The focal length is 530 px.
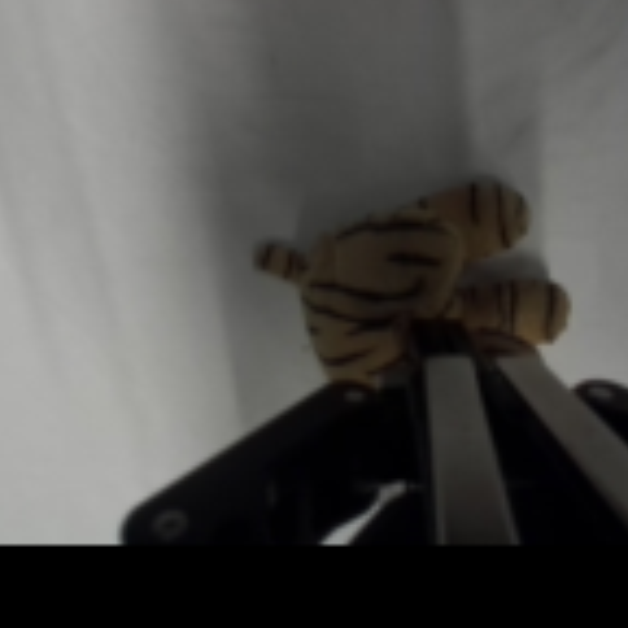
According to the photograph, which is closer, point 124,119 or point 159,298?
point 124,119

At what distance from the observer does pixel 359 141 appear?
205 mm

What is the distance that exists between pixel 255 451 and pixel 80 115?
6.57 inches

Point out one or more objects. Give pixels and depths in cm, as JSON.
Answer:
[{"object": "tiger", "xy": [394, 285], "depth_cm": 16.6}]

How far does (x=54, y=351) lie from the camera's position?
235 mm

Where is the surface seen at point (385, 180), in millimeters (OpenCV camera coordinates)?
(29, -54, 210)

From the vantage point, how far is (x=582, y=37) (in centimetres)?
19.2

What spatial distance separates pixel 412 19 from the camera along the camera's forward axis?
0.625ft

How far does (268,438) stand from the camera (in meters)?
0.10

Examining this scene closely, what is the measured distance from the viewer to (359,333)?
176mm

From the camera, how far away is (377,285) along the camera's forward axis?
6.61 inches

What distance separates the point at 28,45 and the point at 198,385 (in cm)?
15.0

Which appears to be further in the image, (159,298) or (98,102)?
(159,298)

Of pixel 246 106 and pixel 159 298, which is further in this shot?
pixel 159 298

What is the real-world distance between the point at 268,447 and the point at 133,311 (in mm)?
150

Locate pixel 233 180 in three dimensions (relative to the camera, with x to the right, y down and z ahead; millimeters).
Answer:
(-32, -54, 211)

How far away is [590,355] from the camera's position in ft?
0.77
